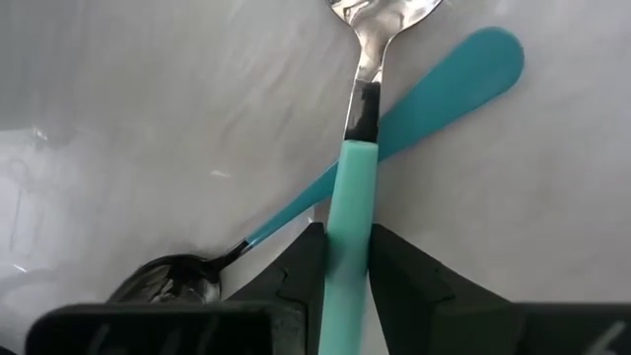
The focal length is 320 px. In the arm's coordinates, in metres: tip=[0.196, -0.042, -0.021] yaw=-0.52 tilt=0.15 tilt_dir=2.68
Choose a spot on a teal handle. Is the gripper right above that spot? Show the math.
Teal handle: at (350, 232)
Where the gripper would land: (347, 236)
Gap right in the picture ≈ 0.001 m
Gap up in the picture ≈ 0.010 m
Picture right, in the arm's axes = (cos(yaw), sin(yaw)) = (cos(-0.52), sin(-0.52)) = (0.868, -0.497)
Picture up, in the arm's axes = (-sin(yaw), cos(yaw)) = (0.497, 0.868)
Move = gap right × picture right + gap up × picture up = 0.001 × (0.868, -0.497) + 0.010 × (0.497, 0.868) = (0.006, 0.008) m
Goal = tip + move = (0.196, -0.042) + (0.006, 0.008) = (0.202, -0.034) m
Length of the move = √(0.006² + 0.008²) = 0.010 m
Lined up (within 0.02 m)? 0.010 < 0.02, so yes
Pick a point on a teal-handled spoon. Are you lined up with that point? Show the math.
Teal-handled spoon: at (354, 187)
Where the gripper would land: (347, 236)
Gap right in the picture ≈ 0.002 m
Gap up in the picture ≈ 0.022 m
Picture right, in the arm's axes = (cos(yaw), sin(yaw)) = (cos(-0.52), sin(-0.52)) = (0.868, -0.497)
Picture up, in the arm's axes = (-sin(yaw), cos(yaw)) = (0.497, 0.868)
Move = gap right × picture right + gap up × picture up = 0.002 × (0.868, -0.497) + 0.022 × (0.497, 0.868) = (0.013, 0.018) m
Goal = tip + move = (0.196, -0.042) + (0.013, 0.018) = (0.209, -0.024) m
Length of the move = √(0.013² + 0.018²) = 0.022 m
Lined up (within 0.02 m)? 0.022 ≥ 0.02, so no
